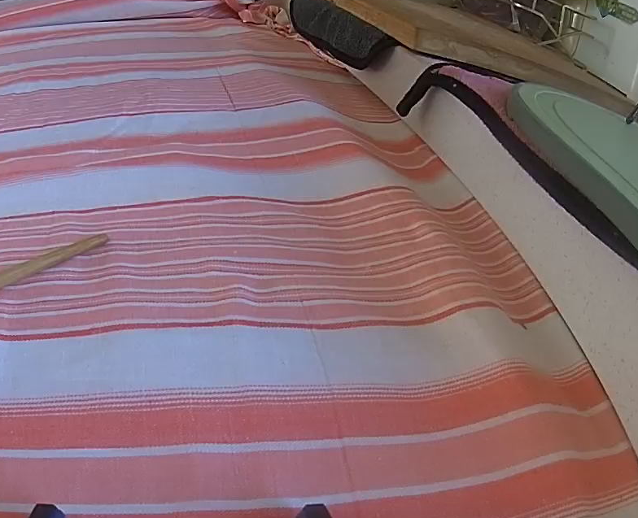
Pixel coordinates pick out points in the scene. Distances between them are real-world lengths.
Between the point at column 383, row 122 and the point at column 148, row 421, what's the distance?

The actual distance between the point at column 383, row 122 and the point at column 148, row 421 is close to 269 millimetres.

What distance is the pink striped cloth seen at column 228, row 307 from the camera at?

The estimated depth of the pink striped cloth seen at column 228, row 307 from the camera is 170 millimetres.

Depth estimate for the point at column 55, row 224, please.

Seen from the camera, the point at column 55, row 224 lies at a depth of 196 millimetres.

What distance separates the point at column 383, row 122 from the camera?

Judging by eye, the point at column 383, row 122 is 337 millimetres from the camera.

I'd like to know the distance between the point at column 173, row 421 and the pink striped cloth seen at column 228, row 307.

A string stretched from the point at column 173, row 421 to the pink striped cloth seen at column 228, row 307 would measure 50 millimetres.

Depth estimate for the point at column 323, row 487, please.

The point at column 323, row 487 sits 123 millimetres from the camera.

